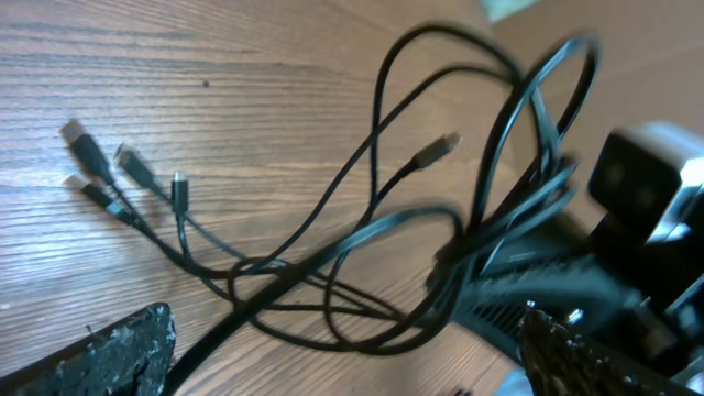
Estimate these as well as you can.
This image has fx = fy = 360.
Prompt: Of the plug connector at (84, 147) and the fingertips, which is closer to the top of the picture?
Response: the plug connector at (84, 147)

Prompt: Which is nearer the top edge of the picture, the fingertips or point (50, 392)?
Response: the fingertips

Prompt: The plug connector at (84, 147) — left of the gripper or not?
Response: yes

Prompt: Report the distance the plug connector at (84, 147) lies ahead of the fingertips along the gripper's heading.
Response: 17.1 cm

